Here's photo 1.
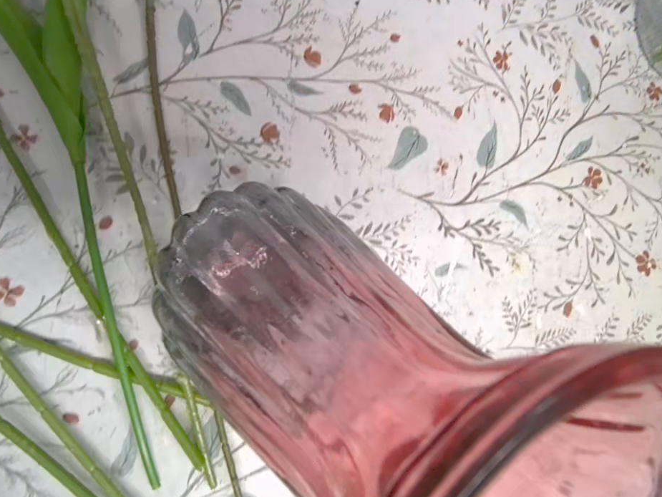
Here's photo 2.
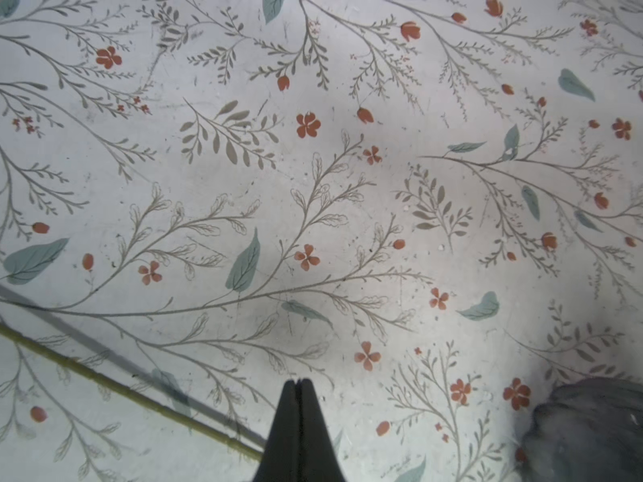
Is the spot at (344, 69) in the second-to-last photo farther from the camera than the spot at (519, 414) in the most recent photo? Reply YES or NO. YES
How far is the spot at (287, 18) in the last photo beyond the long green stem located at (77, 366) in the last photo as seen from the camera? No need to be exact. 57 mm
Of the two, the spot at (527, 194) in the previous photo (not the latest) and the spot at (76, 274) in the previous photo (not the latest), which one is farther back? The spot at (527, 194) in the previous photo (not the latest)
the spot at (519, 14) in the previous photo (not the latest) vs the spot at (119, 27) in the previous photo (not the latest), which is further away The spot at (519, 14) in the previous photo (not the latest)
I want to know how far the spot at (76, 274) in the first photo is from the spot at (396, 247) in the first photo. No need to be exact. 185 mm
